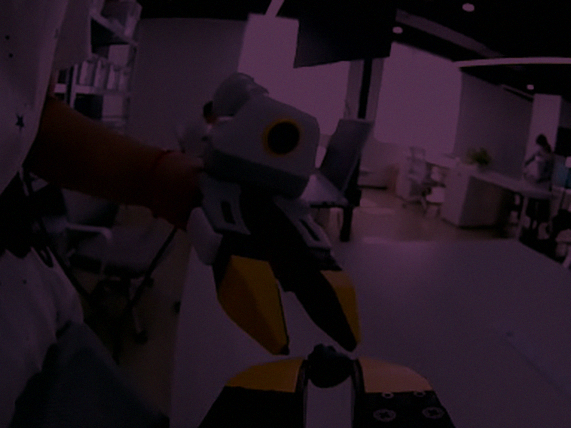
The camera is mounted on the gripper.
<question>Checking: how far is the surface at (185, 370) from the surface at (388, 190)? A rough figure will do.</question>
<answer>5.0 meters</answer>
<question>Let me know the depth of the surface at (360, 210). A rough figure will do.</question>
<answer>3.9 meters</answer>
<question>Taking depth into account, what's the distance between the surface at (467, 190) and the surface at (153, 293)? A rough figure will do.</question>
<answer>3.5 meters</answer>
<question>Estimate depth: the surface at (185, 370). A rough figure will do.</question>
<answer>0.4 meters</answer>
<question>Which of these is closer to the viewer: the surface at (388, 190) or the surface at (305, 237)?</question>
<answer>The surface at (305, 237)</answer>
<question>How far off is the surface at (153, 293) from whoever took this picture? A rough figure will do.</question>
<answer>1.7 meters</answer>
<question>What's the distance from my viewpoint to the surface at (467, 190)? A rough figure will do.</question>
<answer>3.4 meters</answer>
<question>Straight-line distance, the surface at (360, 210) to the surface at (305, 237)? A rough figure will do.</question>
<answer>3.8 meters</answer>
